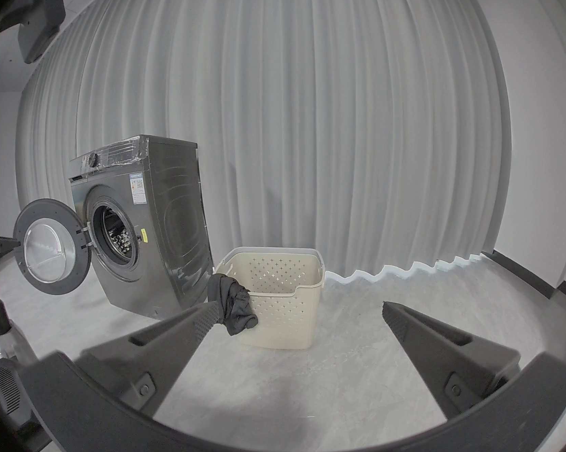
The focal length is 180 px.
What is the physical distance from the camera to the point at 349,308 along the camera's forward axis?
84.5 centimetres

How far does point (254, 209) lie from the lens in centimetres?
99.2

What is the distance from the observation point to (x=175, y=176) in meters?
0.697

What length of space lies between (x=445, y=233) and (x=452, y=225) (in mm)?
79

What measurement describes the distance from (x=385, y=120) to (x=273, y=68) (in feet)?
2.109

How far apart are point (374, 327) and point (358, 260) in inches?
16.69

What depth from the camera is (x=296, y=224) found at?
3.202 ft

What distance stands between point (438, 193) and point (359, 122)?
66.4cm

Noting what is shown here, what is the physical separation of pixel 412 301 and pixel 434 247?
45.1 cm

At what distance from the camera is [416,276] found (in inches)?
39.23

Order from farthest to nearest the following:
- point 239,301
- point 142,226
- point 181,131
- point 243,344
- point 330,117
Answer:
point 181,131 → point 330,117 → point 243,344 → point 142,226 → point 239,301

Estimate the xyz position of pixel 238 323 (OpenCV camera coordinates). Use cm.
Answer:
(-14.2, 30.7, 51.2)

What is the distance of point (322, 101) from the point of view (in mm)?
730

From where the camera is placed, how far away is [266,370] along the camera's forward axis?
57.1 centimetres

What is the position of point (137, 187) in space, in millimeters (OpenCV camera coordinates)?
(-528, -130, 527)

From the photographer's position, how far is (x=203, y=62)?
0.689 meters

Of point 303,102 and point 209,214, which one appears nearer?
point 303,102

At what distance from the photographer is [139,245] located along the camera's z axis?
617 millimetres

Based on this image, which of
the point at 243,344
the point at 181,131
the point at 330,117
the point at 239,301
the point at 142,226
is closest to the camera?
the point at 239,301

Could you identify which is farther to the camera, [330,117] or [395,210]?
[395,210]

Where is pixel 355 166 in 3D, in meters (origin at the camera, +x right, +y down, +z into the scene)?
(0.371, -0.308, 0.829)

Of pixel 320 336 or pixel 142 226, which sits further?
pixel 320 336

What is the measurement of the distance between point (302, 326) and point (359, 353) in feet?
0.953
